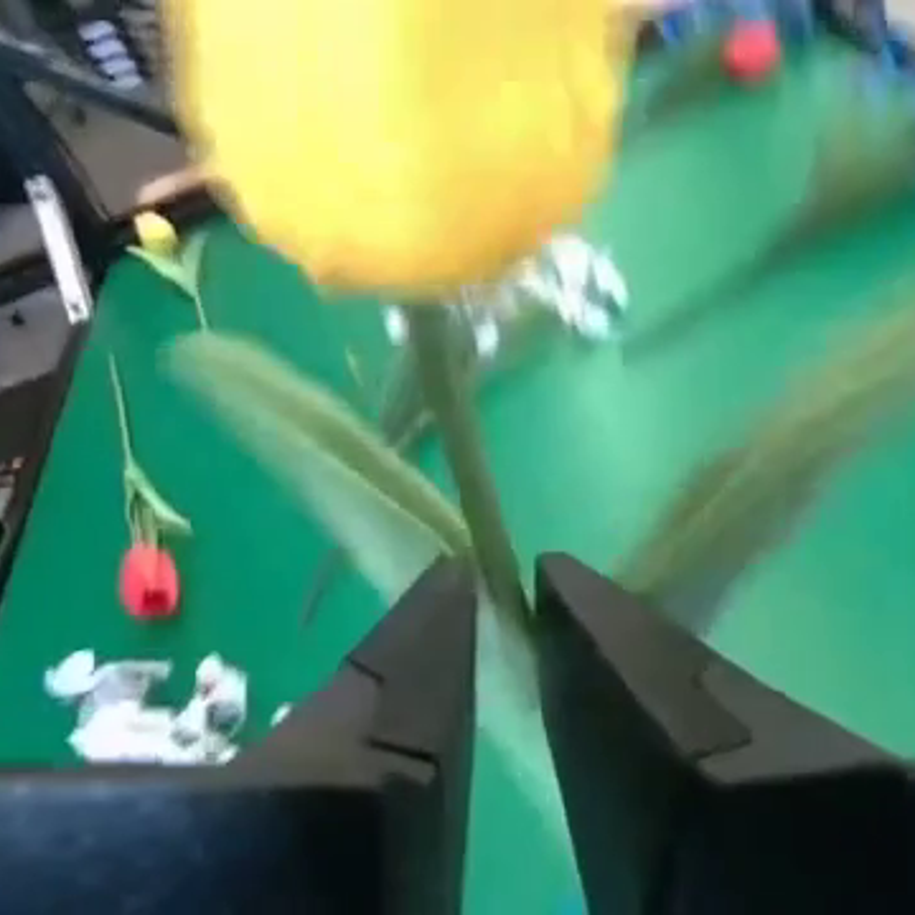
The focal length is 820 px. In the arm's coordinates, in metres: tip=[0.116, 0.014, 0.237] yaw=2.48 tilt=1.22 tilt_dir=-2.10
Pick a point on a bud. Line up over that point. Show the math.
Bud: pixel (397, 128)
Spot straight below the gripper: (496, 594)
Offset right in the picture ≈ 0.009 m (measured parallel to the ground, though from here the point appears left of the landing spot)
Offset up in the picture ≈ 0.005 m
Picture right, in the arm's axes = (cos(yaw), sin(yaw)) = (cos(2.48), sin(2.48)) = (-0.789, 0.614)
Picture up, in the arm's axes = (-sin(yaw), cos(yaw)) = (-0.614, -0.789)
Move = offset right * picture right + offset up * picture up = 0.009 * (-0.789, 0.614) + 0.005 * (-0.614, -0.789) = (-0.010, 0.002) m
New position = tip + move = (0.116, 0.014) + (-0.010, 0.002) = (0.106, 0.016) m
Distance to move = sqrt((-0.010)^2 + 0.002^2) = 0.010 m
Lined up to begin with (within 0.02 m)? 0.010 < 0.02, so yes
